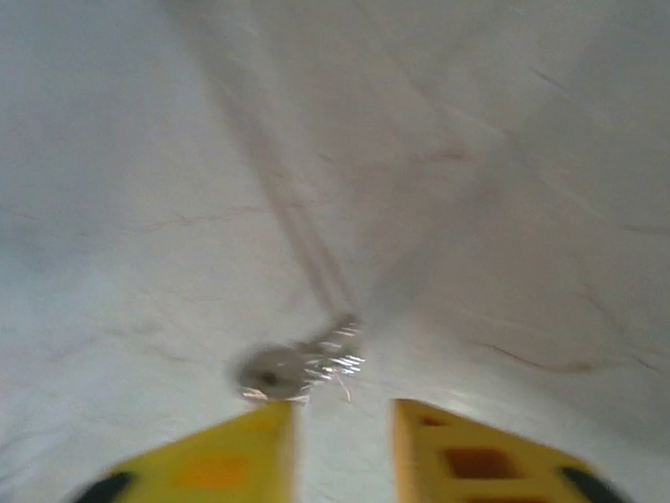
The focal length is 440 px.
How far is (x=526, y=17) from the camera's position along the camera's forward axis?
89 mm

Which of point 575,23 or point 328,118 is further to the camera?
point 328,118

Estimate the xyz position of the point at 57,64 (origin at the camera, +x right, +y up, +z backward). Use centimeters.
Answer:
(-11.2, 7.6, -17.9)

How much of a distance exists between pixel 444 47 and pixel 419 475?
86mm

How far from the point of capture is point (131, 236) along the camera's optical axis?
17.2 cm

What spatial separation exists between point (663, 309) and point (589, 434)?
32mm

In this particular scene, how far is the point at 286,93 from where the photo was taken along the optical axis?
4.82 inches

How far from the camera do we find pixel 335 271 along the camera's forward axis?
0.124 m

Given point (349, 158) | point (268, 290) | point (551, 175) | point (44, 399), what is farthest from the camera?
point (44, 399)

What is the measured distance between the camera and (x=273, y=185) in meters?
0.130

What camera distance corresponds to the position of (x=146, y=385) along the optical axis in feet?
0.602

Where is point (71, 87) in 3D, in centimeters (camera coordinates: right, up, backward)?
(-10.5, 6.6, -17.6)

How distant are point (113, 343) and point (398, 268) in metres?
0.143

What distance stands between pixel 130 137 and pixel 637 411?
17.2 cm

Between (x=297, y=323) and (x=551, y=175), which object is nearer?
(x=551, y=175)

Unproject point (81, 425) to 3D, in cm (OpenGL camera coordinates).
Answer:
(-12.8, -8.8, -22.1)

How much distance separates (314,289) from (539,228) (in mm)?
63

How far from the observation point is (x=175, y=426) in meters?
0.178

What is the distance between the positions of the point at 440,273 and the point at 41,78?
18.8 centimetres

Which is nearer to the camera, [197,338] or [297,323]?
[297,323]

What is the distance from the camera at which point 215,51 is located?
13.3 cm

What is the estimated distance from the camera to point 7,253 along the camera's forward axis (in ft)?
0.767

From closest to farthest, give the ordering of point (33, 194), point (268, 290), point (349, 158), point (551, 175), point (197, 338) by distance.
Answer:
point (551, 175)
point (349, 158)
point (268, 290)
point (197, 338)
point (33, 194)
